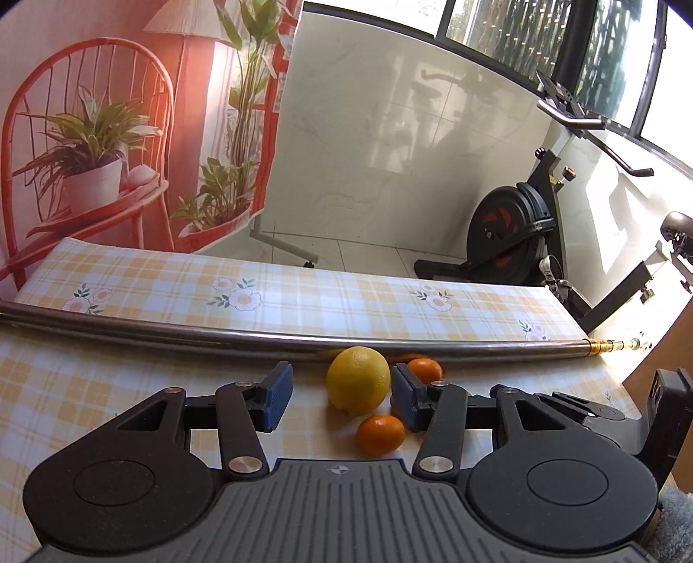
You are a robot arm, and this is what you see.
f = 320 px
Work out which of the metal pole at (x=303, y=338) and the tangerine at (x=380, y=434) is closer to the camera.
the tangerine
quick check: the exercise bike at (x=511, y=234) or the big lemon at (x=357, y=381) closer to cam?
the big lemon
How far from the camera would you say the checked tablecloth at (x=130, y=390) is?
approximately 0.237 meters
